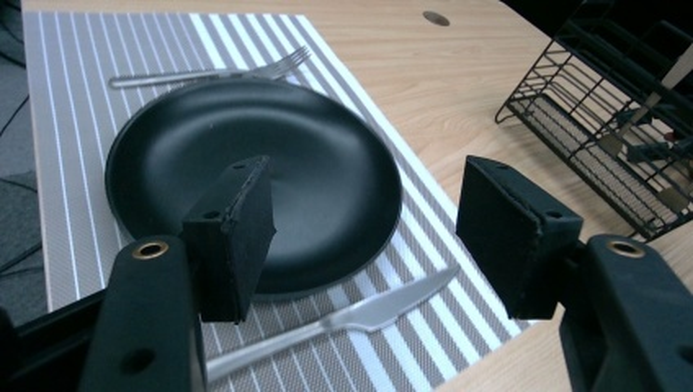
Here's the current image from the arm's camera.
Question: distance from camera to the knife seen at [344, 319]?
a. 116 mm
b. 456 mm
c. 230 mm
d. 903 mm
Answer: c

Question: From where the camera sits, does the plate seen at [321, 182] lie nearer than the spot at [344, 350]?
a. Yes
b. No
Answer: b

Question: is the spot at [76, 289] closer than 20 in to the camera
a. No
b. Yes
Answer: b

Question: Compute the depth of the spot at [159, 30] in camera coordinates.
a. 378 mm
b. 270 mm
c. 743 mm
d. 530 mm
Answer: a

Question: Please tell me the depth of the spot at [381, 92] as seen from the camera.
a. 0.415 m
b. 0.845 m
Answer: a

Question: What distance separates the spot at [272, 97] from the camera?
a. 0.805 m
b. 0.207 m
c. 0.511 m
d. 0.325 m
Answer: d

